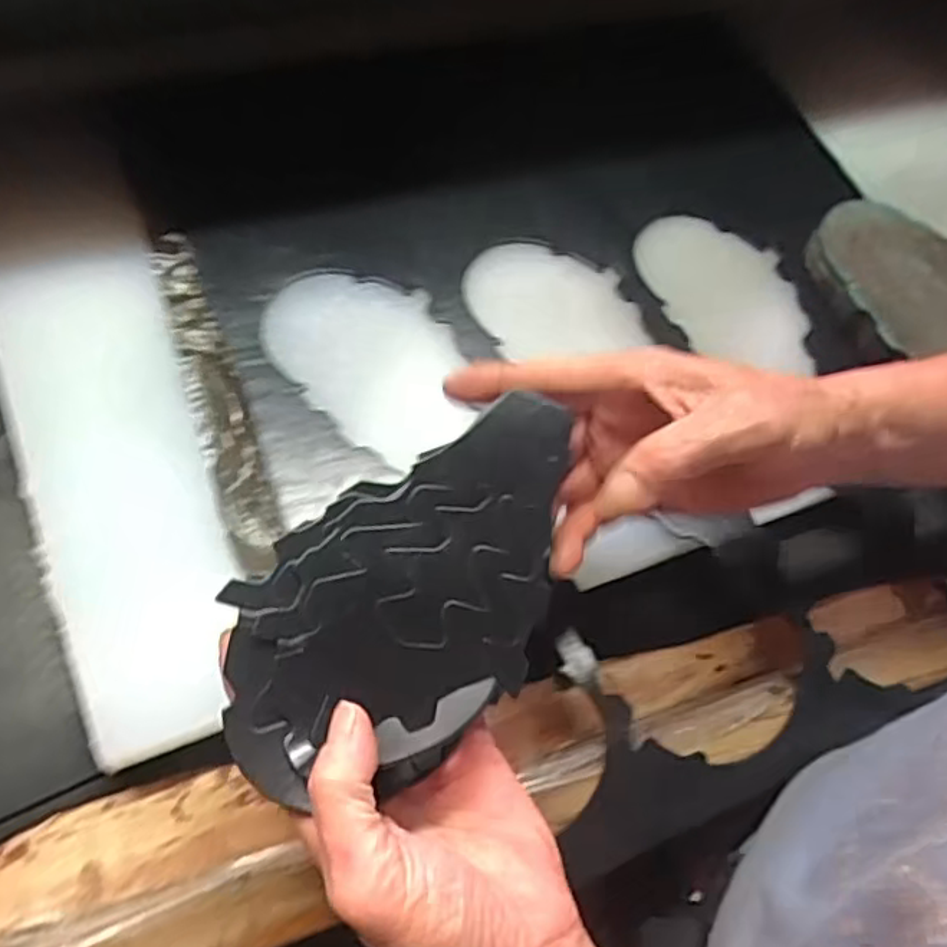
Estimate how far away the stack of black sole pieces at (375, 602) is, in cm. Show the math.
Endpoints: (223, 722), (569, 464)
Physical size ≈ 17.1 cm
Apparent size = √((569 - 223)² + (722 - 464)²) = 432 px
Focal length ≈ 810 px
Depth = focal length × physical size / apparent size = 810 × 17.1 / 432 = 32.1 cm
